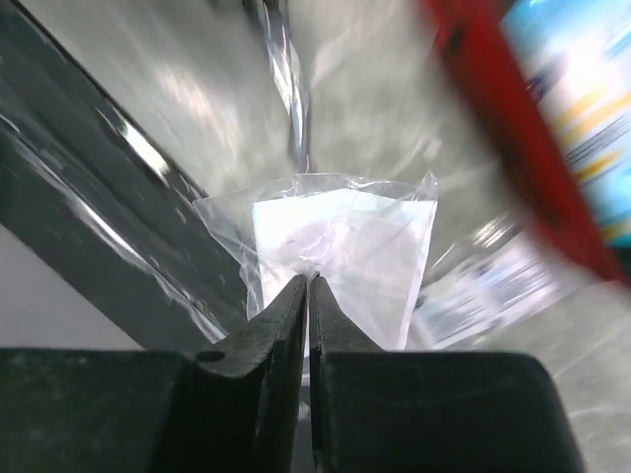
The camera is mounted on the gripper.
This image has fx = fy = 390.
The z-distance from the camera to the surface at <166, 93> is 0.25 m.
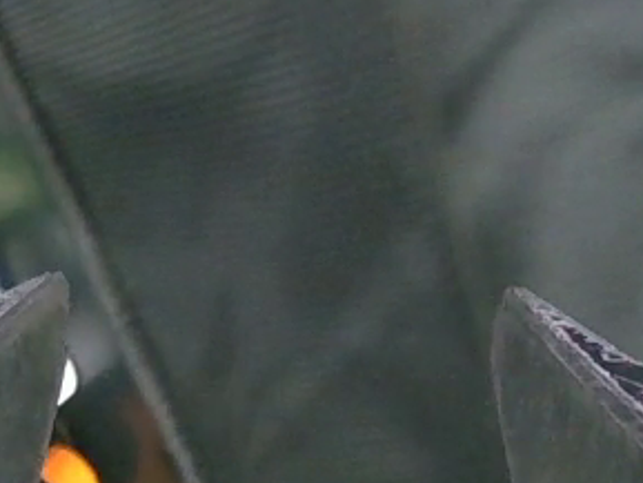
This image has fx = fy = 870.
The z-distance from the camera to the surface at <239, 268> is 0.24 m.
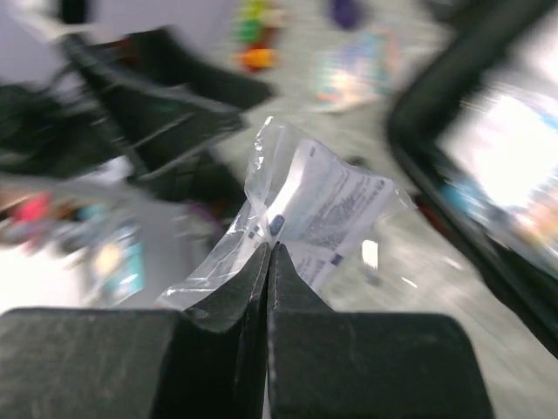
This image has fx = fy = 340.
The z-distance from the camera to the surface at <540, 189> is 0.26 m.
